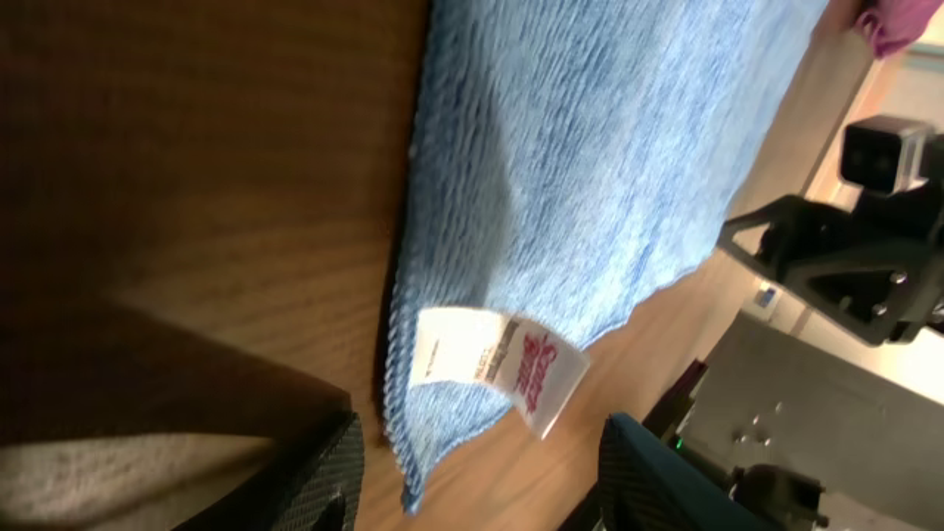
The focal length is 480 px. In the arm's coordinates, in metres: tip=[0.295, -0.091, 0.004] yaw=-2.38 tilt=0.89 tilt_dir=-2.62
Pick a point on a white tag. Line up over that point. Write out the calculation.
White tag: at (493, 348)
Spot straight below the gripper: (418, 396)
Gap right in the picture ≈ 0.015 m
Gap up in the picture ≈ 0.010 m
Picture right, in the arm's axes = (cos(yaw), sin(yaw)) = (cos(-2.38), sin(-2.38)) = (-0.724, -0.690)
Picture up, in the arm's axes = (-sin(yaw), cos(yaw)) = (0.690, -0.724)
Move = gap right × picture right + gap up × picture up = 0.015 × (-0.724, -0.690) + 0.010 × (0.690, -0.724) = (-0.004, -0.018) m
New position = tip + move = (0.295, -0.091) + (-0.004, -0.018) = (0.291, -0.109) m
Length of the move = √((-0.004)² + (-0.018)²) = 0.018 m
Lined up before moving (within 0.02 m)? 0.018 < 0.02, so yes
